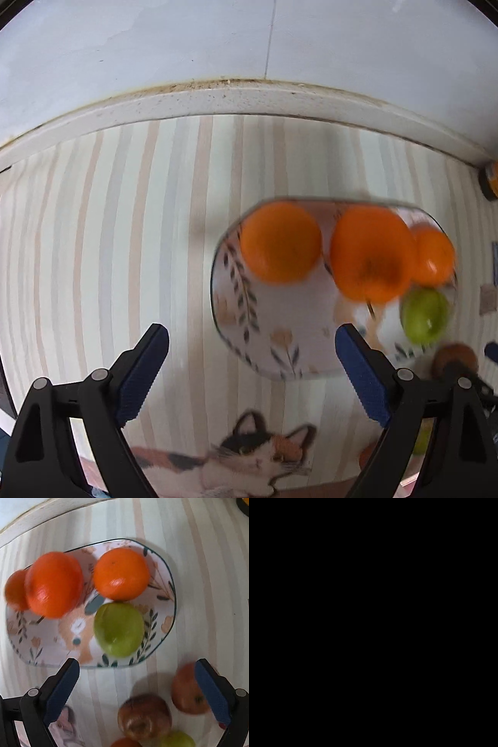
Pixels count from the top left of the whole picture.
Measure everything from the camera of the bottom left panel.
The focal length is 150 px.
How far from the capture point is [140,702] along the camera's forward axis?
0.503 feet

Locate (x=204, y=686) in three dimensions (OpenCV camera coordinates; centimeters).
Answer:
(5.2, 4.3, 8.7)

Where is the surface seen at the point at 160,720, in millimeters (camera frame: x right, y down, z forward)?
(36, 105, 139)

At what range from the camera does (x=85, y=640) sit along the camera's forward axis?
20.4cm

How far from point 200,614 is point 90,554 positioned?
16.5 centimetres

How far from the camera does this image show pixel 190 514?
0.181 meters

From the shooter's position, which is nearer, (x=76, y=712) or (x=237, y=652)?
(x=237, y=652)

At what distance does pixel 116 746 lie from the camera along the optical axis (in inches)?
6.63

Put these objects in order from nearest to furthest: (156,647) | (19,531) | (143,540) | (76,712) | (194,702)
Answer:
1. (194,702)
2. (156,647)
3. (143,540)
4. (76,712)
5. (19,531)

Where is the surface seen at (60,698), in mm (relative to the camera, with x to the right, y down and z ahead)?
(-40, 46, 81)

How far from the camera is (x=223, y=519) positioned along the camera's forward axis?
0.168 meters

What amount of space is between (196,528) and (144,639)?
17.8cm

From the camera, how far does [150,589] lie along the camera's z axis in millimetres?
183

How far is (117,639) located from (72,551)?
138 millimetres

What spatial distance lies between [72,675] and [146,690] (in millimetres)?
125

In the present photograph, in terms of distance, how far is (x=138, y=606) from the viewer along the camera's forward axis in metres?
0.189

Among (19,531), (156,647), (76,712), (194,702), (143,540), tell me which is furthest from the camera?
(19,531)

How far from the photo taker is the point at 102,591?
16.0 cm

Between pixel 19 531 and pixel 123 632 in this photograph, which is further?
pixel 19 531

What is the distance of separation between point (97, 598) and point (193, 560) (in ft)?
0.459

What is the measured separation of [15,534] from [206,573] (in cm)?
39.5

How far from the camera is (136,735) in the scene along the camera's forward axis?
5.54 inches

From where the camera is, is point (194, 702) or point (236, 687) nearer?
point (194, 702)
